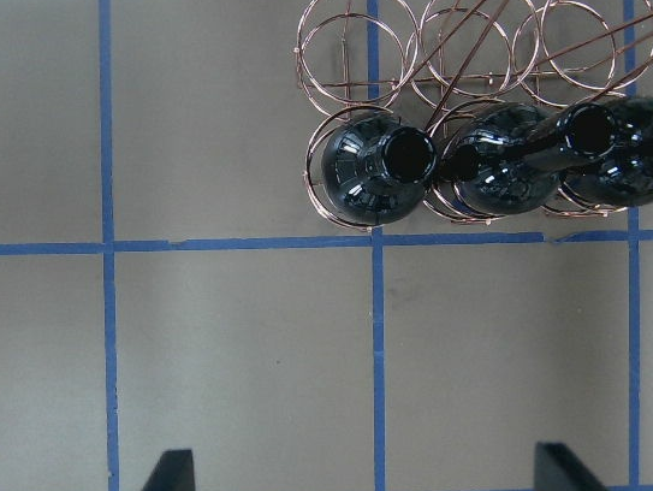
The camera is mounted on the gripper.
(1) How far is the spot at (300,201) from where the picture was taken?
Solution: approx. 50.5 centimetres
(2) What's the distance to the spot at (545,477) from the camera position?
Solution: approx. 13.8 centimetres
(3) How far into the scene is the spot at (526,413), counting from the camera?
Solution: approx. 51.4 centimetres
